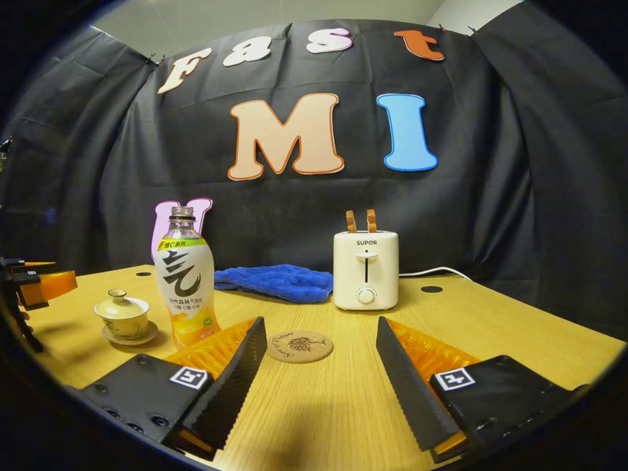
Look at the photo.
In the real world, how wide is the toaster at <366, 251>, in inches? Roughly is fine.
=> Roughly 5 inches.
Of the two, the round cork coaster at <293, 346> and the toaster at <366, 251>, which is closest to the camera?
=> The round cork coaster is the nearer one.
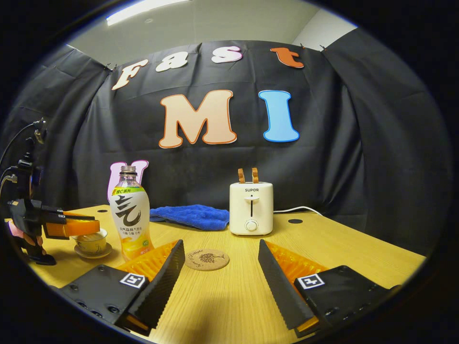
In the real world, how wide is the white toaster at <251, 195>, in inches? Roughly is fine.
=> Roughly 5 inches.
Of the two, the round cork coaster at <202, 259> and the bottle at <130, 207>, which is closest to the camera?
=> The bottle is the nearer one.
